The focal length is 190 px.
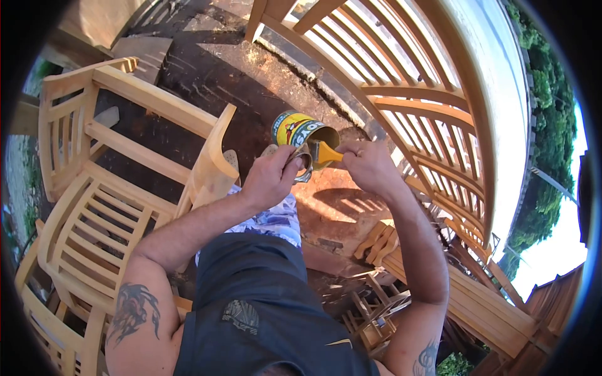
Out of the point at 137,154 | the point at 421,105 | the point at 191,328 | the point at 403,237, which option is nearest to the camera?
the point at 191,328

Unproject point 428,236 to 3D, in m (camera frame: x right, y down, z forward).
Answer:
(0.210, 0.062, 0.253)

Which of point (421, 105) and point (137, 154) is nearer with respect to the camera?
point (421, 105)

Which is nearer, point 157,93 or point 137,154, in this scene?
point 157,93

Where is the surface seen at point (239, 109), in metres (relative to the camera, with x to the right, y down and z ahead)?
(-0.345, -0.535, 1.038)

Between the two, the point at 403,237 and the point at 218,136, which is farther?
the point at 218,136

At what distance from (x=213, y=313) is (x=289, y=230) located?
0.470 metres

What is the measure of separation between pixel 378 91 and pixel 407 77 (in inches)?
7.92

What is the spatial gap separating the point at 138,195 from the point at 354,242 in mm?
1914

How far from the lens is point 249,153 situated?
3.790 feet

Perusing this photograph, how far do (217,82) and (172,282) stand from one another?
5.781ft

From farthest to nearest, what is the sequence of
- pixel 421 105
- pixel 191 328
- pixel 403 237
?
pixel 421 105 > pixel 403 237 > pixel 191 328

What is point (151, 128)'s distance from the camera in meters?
0.882

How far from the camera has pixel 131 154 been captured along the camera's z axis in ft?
2.034

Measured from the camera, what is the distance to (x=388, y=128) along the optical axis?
83.9 cm

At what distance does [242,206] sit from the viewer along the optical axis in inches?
12.54

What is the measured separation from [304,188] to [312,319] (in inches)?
47.27

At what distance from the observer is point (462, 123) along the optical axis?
1.222 feet

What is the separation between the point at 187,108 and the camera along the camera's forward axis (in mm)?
567

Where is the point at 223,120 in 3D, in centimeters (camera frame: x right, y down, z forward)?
(-29.4, -31.1, 68.6)

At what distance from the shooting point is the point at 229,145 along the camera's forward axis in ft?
3.765

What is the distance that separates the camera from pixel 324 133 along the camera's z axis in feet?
1.273

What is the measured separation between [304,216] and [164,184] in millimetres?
1108
